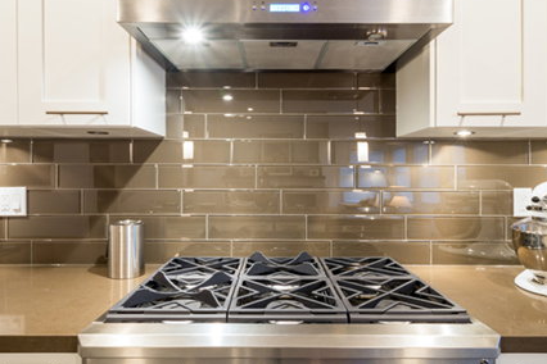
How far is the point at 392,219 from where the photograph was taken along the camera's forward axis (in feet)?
5.16

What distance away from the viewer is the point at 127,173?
159cm

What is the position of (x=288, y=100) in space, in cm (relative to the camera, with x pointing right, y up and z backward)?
(6, 34, -157)

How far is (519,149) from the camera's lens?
60.5 inches

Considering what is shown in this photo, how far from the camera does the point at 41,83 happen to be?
4.07 feet

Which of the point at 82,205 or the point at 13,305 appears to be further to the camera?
the point at 82,205

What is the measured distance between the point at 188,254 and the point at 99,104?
0.69 meters

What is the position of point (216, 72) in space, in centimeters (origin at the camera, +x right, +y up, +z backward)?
(-24, 46, -158)

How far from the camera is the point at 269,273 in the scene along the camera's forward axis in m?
1.34

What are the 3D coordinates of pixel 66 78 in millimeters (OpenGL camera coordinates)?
(-671, 334, -1239)

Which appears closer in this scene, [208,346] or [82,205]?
[208,346]

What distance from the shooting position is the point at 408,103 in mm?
1404

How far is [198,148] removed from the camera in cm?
158

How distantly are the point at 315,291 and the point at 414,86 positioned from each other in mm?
805

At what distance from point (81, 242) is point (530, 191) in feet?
6.17

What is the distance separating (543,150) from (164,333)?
1.60 meters

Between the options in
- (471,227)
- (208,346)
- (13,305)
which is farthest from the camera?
(471,227)

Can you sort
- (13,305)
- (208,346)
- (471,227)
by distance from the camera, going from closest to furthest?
(208,346) < (13,305) < (471,227)

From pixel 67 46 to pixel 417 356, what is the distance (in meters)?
1.37

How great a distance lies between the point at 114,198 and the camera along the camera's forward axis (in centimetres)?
159

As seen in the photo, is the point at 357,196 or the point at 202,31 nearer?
the point at 202,31

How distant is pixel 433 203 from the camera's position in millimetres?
1562

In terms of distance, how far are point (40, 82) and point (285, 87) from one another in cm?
87
